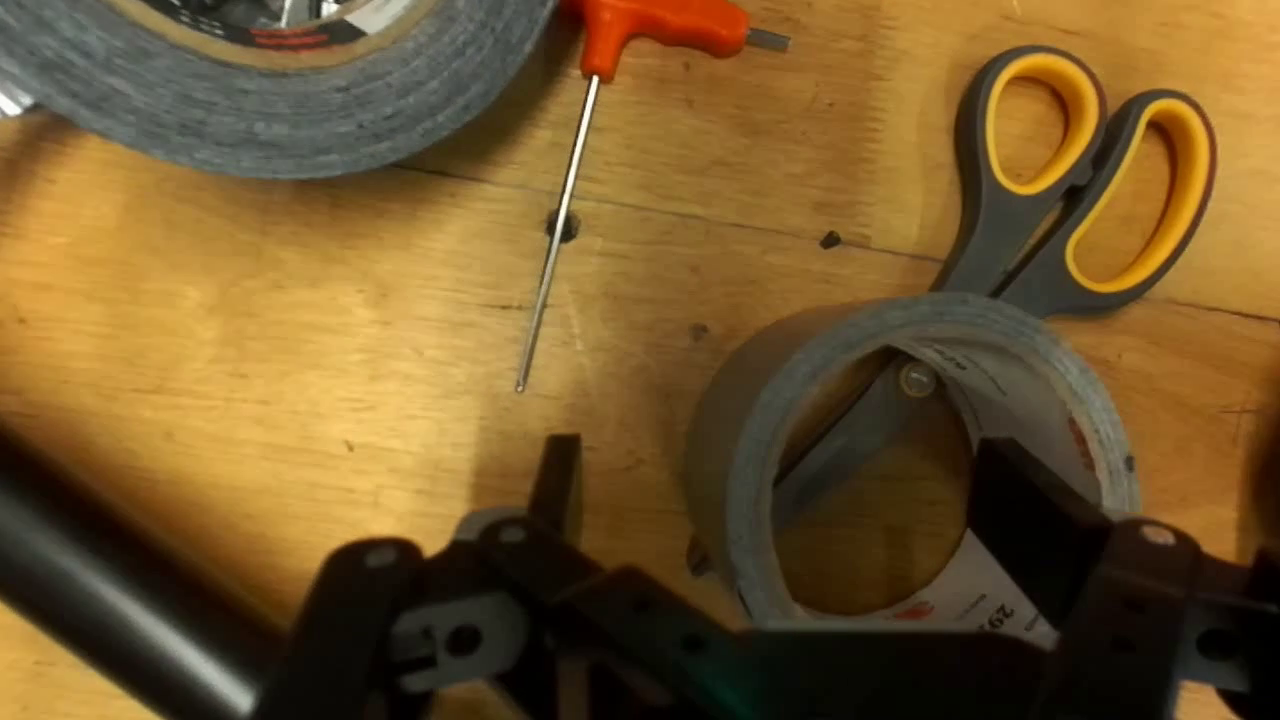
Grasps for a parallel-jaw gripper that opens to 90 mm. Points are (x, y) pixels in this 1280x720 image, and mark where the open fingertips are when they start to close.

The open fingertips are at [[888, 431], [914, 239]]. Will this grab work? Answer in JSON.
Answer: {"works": true}

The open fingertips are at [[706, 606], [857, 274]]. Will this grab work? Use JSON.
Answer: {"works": true}

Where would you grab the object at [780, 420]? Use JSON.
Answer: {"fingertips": [[710, 302], [899, 555]]}

